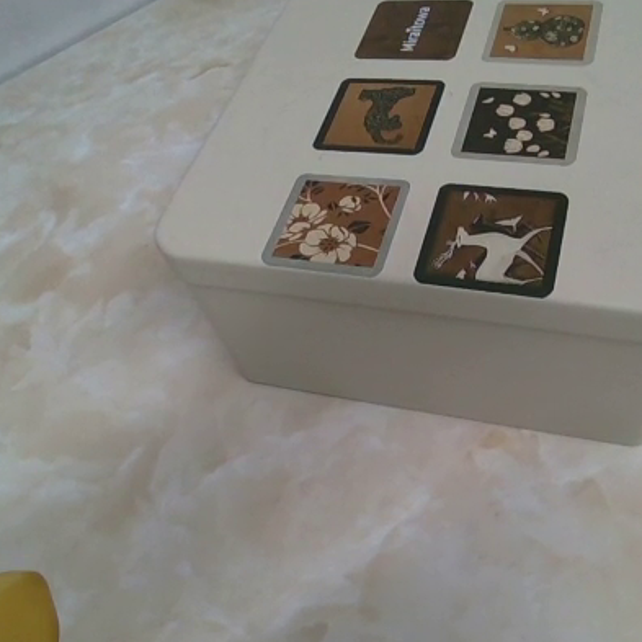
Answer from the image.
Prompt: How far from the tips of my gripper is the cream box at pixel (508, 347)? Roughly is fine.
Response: About 12 cm

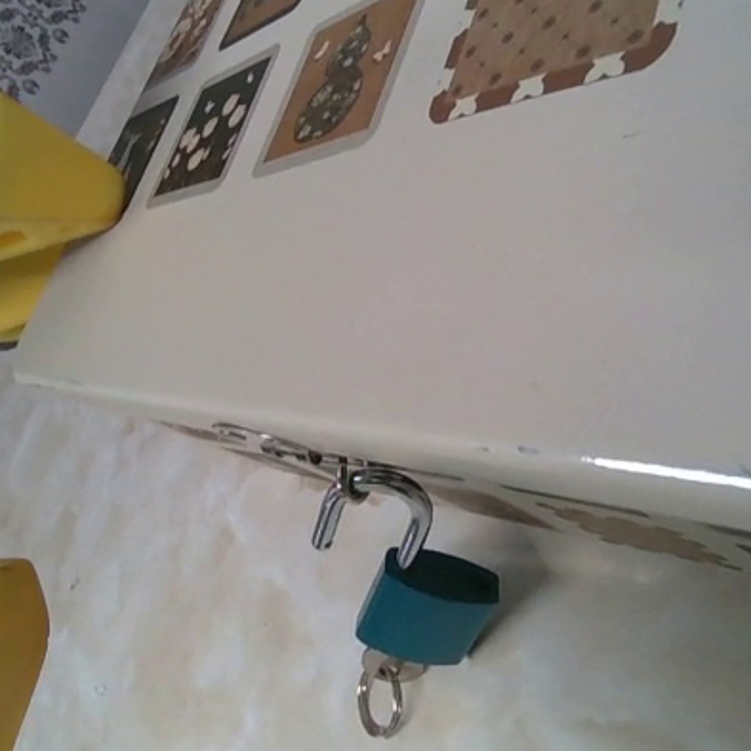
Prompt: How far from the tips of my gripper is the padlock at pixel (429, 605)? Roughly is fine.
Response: About 6 cm

